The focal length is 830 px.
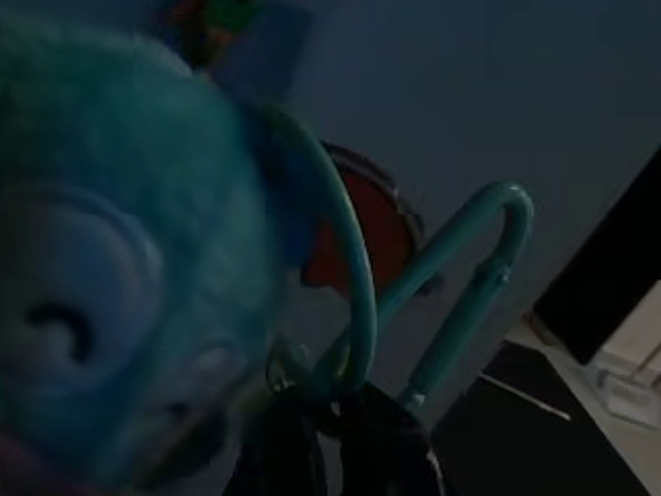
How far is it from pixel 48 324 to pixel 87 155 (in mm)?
19

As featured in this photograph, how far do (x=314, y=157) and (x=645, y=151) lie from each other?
0.292m

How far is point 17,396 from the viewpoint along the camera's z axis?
9.1 cm

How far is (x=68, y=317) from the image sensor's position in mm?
92

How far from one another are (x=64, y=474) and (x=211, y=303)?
0.026 meters

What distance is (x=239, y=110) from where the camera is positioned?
0.105 meters

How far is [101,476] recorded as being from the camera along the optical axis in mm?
92

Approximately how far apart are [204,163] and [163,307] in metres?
0.018

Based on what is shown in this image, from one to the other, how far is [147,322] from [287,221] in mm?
24

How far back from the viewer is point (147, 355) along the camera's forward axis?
9.4cm

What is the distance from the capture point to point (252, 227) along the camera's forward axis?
104 mm

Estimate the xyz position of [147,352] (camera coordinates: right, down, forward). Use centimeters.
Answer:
(-2.1, 1.2, 9.3)

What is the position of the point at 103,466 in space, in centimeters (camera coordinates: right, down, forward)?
(-2.6, 2.5, 9.2)

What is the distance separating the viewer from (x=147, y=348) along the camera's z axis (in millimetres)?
93

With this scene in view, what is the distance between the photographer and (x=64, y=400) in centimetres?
9.2

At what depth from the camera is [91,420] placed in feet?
0.302

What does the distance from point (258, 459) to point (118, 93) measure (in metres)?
0.045

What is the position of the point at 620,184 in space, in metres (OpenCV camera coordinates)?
(0.121, -0.026, 0.366)
